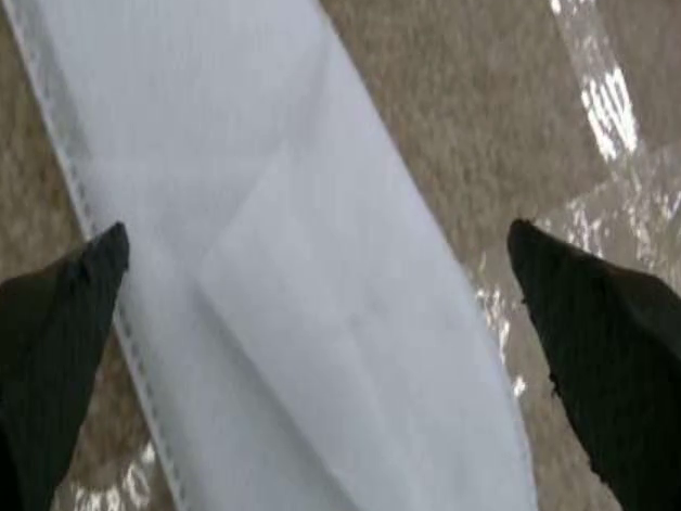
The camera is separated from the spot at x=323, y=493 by 15.4 cm.
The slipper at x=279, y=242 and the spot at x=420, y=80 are 8.7 cm apart.
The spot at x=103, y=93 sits 13.7 cm from the camera.
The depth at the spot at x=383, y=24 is 20.5 cm.
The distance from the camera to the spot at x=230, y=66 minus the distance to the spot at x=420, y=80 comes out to -5.2 cm.
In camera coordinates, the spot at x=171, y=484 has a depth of 13.2 cm.
